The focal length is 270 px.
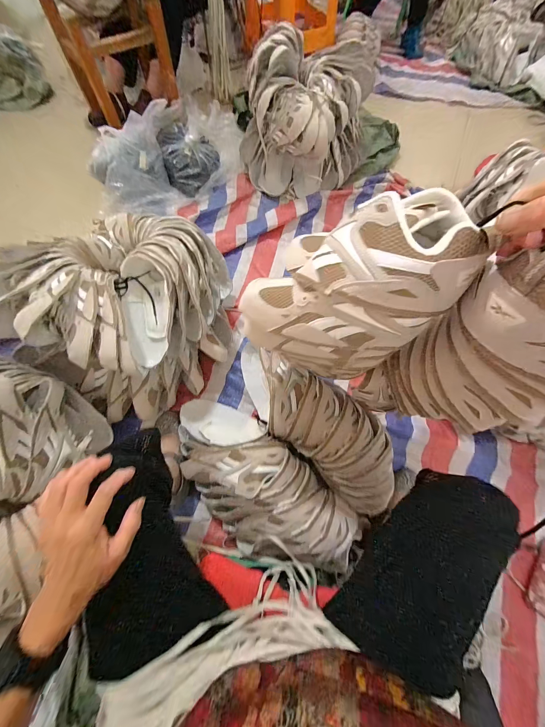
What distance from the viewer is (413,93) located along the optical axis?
137.6 cm

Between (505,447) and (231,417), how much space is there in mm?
734

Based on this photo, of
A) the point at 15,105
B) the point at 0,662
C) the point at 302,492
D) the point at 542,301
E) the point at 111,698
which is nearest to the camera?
the point at 542,301

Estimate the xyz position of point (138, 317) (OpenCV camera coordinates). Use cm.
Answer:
(-32.0, -11.1, 64.5)

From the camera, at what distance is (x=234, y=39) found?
1.33 m

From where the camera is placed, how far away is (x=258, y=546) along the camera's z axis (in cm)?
57.6

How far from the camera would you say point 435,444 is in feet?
2.45

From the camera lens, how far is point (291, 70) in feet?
2.74

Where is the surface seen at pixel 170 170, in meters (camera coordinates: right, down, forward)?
(-0.374, -0.708, 0.991)

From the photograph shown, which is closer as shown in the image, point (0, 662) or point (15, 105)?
point (0, 662)

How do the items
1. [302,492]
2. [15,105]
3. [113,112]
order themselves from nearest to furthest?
[302,492], [113,112], [15,105]

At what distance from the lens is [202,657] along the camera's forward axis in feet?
1.01

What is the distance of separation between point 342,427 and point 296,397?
126 mm

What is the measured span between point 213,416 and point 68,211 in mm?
1434

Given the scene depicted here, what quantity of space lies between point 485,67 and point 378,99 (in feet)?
1.66

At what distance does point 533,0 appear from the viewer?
1.31 metres

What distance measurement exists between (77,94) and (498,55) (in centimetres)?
198.9

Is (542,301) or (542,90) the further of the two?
(542,90)

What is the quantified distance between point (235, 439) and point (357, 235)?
1.869 ft

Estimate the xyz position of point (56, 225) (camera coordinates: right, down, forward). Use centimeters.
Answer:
(-109.7, -69.8, 137.3)

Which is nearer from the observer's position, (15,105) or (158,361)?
(158,361)

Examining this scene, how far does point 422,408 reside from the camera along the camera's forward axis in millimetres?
421

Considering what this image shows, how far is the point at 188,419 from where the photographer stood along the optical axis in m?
0.71
